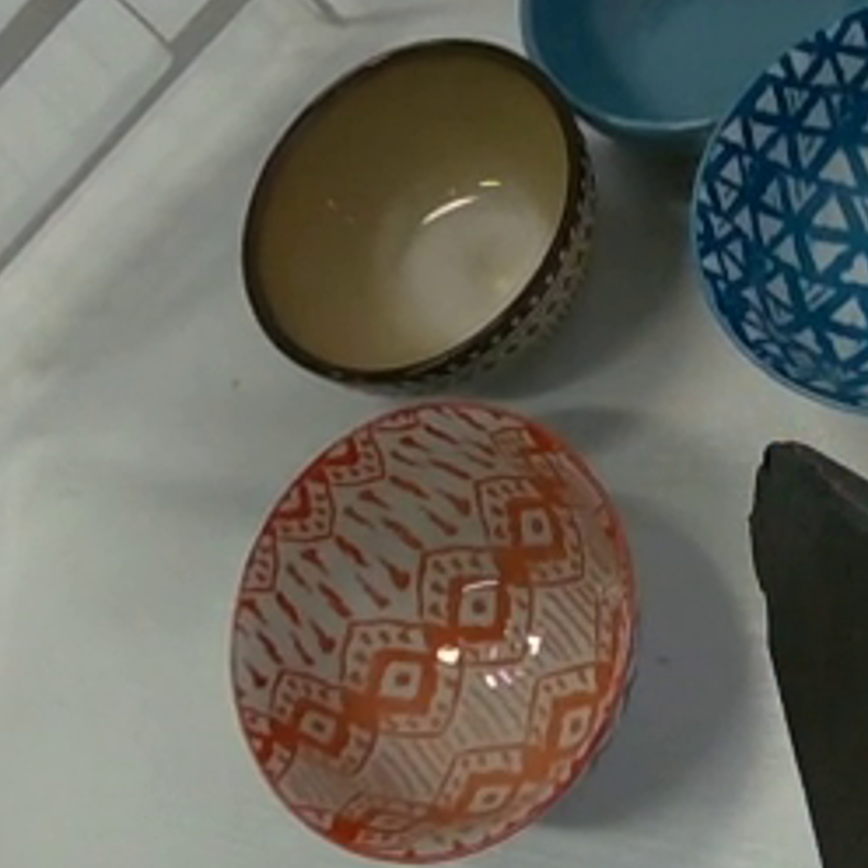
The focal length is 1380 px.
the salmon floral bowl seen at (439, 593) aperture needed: 0.11 metres
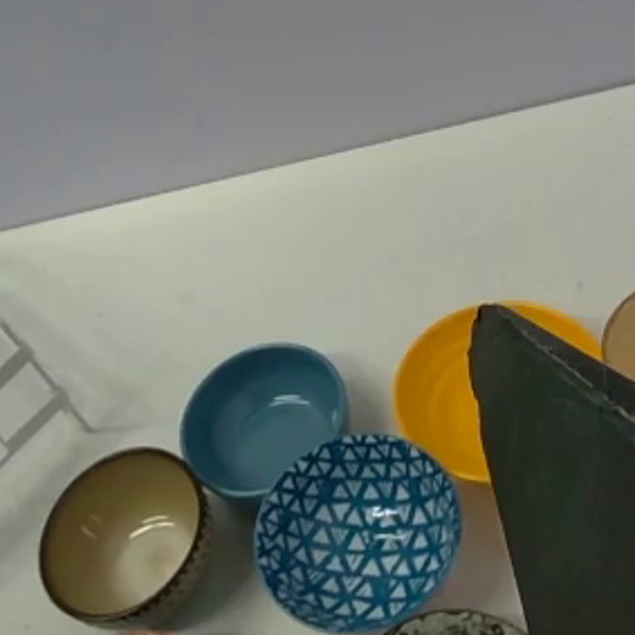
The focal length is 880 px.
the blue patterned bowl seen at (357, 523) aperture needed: 0.12 metres
